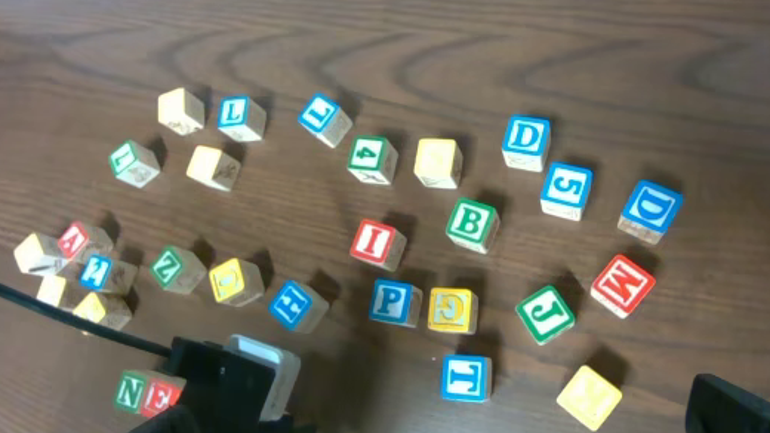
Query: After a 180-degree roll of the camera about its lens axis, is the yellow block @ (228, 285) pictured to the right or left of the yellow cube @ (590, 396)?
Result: Right.
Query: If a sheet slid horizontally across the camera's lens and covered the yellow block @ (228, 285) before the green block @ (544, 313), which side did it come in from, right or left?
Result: Left.
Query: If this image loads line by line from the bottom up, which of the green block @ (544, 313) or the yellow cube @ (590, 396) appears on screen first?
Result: The yellow cube.
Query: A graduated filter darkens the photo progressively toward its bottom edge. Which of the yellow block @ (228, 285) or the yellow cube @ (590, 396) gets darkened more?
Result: The yellow cube.
